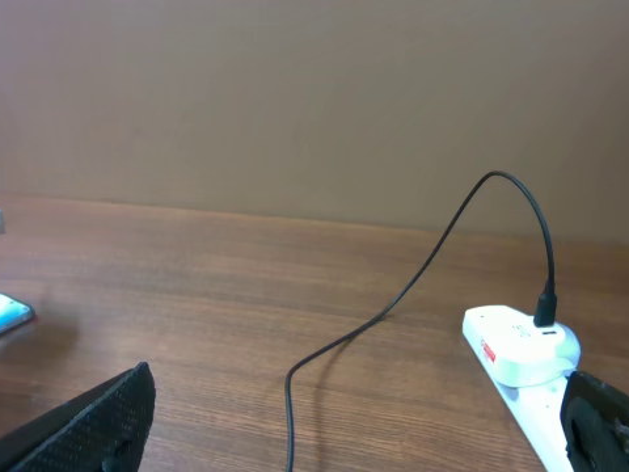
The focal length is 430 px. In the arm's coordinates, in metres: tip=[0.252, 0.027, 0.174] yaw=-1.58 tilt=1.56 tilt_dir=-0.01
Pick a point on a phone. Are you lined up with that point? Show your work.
Phone: pixel (3, 312)
Spot straight below the gripper: below the picture
Error right in the picture: about -0.331 m
Error up in the picture: about 0.250 m
Picture right, in the arm's axes = (cos(yaw), sin(yaw)) = (cos(-1.58), sin(-1.58)) = (-0.009, -1.000)
Picture up, in the arm's axes = (-sin(yaw), cos(yaw)) = (1.000, -0.009)
Move = error right * picture right + error up * picture up = -0.331 * (-0.009, -1.000) + 0.250 * (1.000, -0.009) = (0.253, 0.329) m
New position = tip + move = (0.252, 0.027) + (0.253, 0.329) = (0.505, 0.356) m
Length of the move = sqrt(0.253^2 + 0.329^2) = 0.415 m
Lined up (within 0.02 m)? 0.415 >= 0.02, so no
